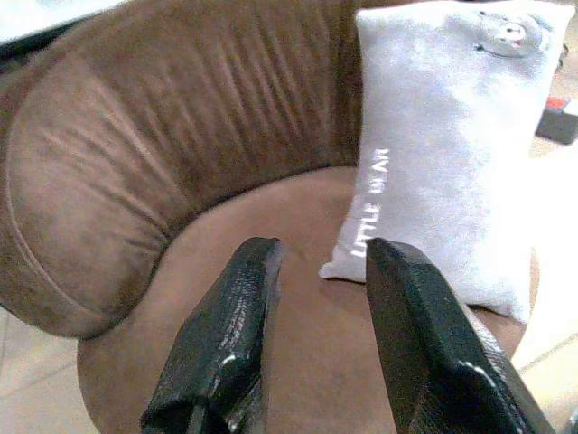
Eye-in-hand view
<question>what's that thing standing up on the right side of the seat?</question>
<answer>it's a light grey cushion with white lettering and a little bear face on it.</answer>
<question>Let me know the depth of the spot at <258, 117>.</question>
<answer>0.683 m.</answer>
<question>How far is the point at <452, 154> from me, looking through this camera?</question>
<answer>0.442 m.</answer>
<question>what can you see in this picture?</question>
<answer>there's a brown padded chair, a grey cushion, the two black gripper fingers, a light tiled floor and a dark object with a bit of red at the right edge.</answer>
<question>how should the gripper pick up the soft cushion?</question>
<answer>pinch a side edge gently</answer>
